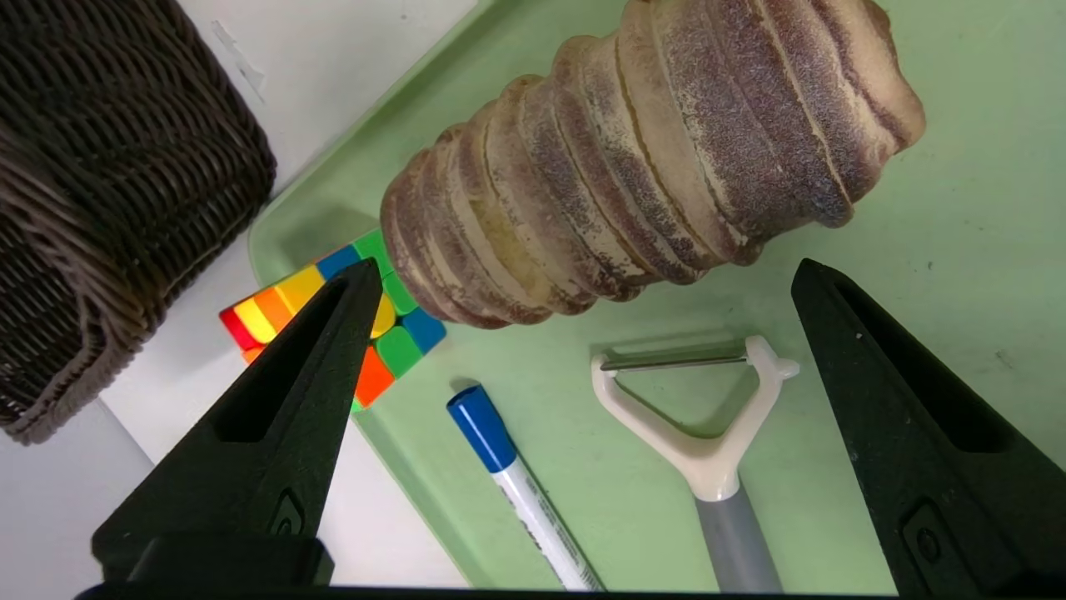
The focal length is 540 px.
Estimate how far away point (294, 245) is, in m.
0.267
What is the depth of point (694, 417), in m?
0.197
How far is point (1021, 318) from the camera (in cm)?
13.4
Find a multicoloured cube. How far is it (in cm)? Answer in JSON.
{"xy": [400, 333], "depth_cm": 21.9}
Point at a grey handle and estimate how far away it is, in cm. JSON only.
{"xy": [741, 545], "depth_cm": 19.4}
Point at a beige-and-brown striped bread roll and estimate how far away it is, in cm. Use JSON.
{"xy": [649, 157], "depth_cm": 11.6}
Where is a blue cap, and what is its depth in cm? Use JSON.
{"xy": [482, 429], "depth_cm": 24.1}
